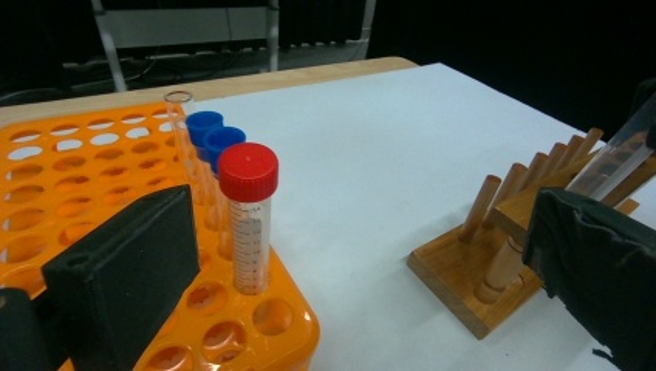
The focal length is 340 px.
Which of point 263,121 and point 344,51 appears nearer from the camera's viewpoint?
point 263,121

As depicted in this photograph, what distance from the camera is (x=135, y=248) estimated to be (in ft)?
0.204

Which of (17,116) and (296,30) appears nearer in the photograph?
(17,116)

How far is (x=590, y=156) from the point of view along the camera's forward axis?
22.5cm

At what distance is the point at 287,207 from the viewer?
275 millimetres

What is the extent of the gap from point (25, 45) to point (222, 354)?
1.698 m

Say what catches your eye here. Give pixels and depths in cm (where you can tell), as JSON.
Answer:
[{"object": "red-capped tube", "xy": [249, 215], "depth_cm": 12.3}, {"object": "orange rack", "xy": [93, 186], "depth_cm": 20.1}, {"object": "stand", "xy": [494, 255]}]

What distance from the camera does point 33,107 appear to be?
372mm

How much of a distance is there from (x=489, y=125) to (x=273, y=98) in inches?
11.14

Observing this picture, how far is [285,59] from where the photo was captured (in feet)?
7.066

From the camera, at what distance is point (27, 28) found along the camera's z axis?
122.4 cm

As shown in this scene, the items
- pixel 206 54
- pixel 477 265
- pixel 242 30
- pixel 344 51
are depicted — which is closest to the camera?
pixel 477 265

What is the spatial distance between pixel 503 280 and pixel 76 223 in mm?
242

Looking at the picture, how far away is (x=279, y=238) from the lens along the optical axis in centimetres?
24.9

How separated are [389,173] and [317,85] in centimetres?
20.3

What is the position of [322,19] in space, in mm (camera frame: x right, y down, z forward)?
(-28, -1142, 2292)

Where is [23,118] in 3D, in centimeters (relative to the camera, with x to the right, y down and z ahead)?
(-32.1, -7.1, 35.2)

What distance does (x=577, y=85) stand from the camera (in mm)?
862
